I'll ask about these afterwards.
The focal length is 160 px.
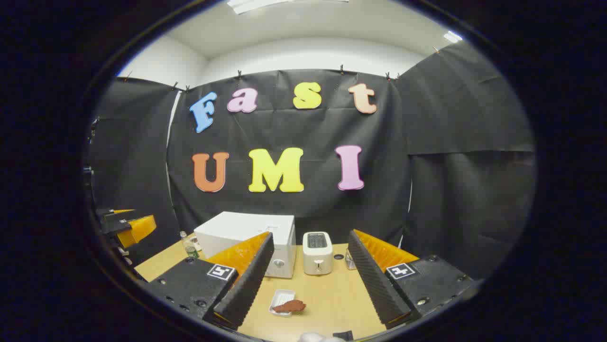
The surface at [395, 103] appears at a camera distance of 86cm.
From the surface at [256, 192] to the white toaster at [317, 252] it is 61cm.
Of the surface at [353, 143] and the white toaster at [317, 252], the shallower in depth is the white toaster at [317, 252].
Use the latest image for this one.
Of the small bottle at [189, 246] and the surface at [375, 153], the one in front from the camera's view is the small bottle at [189, 246].
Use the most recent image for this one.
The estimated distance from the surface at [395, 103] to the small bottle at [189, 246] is 156cm.
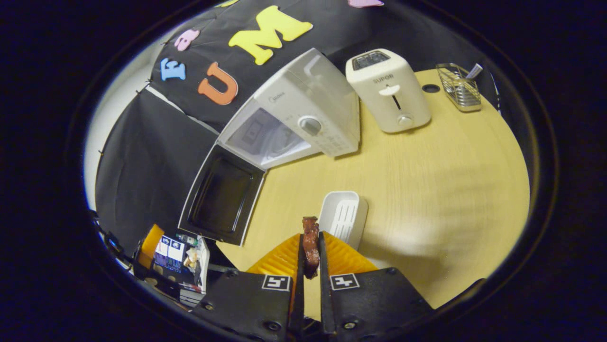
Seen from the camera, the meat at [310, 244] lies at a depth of 11cm.
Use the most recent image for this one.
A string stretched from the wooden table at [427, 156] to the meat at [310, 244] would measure 26cm.
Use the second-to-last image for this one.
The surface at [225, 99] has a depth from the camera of 92cm.
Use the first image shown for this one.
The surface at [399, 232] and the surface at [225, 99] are 177cm apart.
